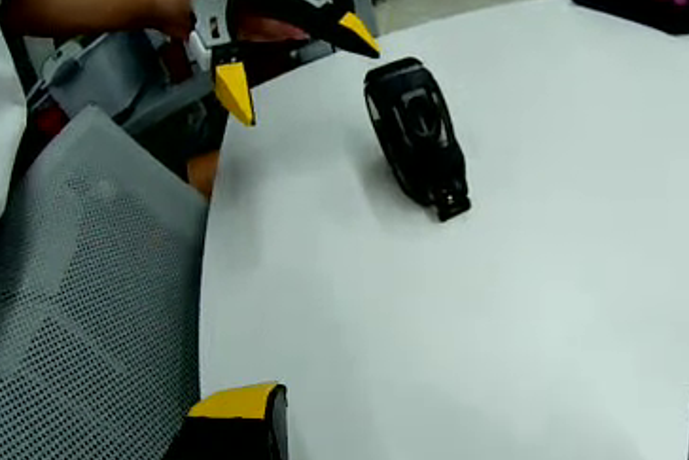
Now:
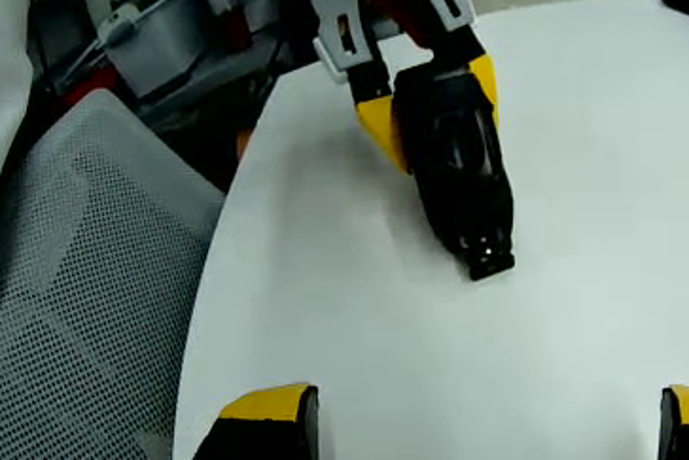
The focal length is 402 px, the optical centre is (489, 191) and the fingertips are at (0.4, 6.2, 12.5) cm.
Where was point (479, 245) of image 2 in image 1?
[442, 195]
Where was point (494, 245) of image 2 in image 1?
[454, 192]
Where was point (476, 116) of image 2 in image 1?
[433, 97]
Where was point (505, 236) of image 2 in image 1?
[462, 184]
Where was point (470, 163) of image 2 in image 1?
[432, 132]
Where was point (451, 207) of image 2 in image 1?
[419, 166]
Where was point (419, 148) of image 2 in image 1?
[391, 126]
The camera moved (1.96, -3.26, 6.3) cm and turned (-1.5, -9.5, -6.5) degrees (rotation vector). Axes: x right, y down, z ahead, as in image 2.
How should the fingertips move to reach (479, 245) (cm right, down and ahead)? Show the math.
Match in image 1: (442, 195)
Lens distortion: small
Corrected for the turn = (442, 195) rotated by (1.5, 9.5, 6.5) degrees = (509, 183)
Disparity in y = 183 - 245 = -62 px
Pixels from centre = 183 - 191 = -8 px
Depth = (focal length · move down - pixels from centre · move ahead) / disparity = (402 · (-3.26) - (-8) · 6.3) / (-62) = (-1310.52 - (-50.4)) / (-62) = -1260.12 / (-62) = 20.3 cm
Right of the camera = (x - centre x) · depth / focal length = (479 - 489) · 20.3 / 402 = -0.5 cm
Down from the camera = (y - centre y) · depth / focal length = (245 - 191) · 20.3 / 402 = 2.7 cm
Offset = (right, down, depth) - fingertips = (-0.5, 2.7, 20.3) - (0.4, 6.2, 12.5) = (-0.9, -3.5, 7.8) cm
If I closed now, would that point be between the fingertips? no
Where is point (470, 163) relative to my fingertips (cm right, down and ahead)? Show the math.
Match in image 1: (432, 132)
Lens distortion: small
Corrected for the turn = (432, 132) rotated by (1.5, 9.5, 6.5) degrees = (506, 119)
Disparity in y = 119 - 163 = -44 px
Pixels from centre = 119 - 191 = -72 px
Depth = (focal length · move down - pixels from centre · move ahead) / disparity = (402 · (-3.26) - (-72) · 6.3) / (-44) = (-1310.52 - (-453.6)) / (-44) = -856.92 / (-44) = 19.5 cm
Right of the camera = (x - centre x) · depth / focal length = (470 - 489) · 19.5 / 402 = -0.9 cm
Down from the camera = (y - centre y) · depth / focal length = (163 - 191) · 19.5 / 402 = -1.4 cm
Offset = (right, down, depth) - fingertips = (-0.9, -1.4, 19.5) - (0.4, 6.2, 12.5) = (-1.3, -7.6, 7.0) cm
If I closed now, would that point be between the fingertips? no
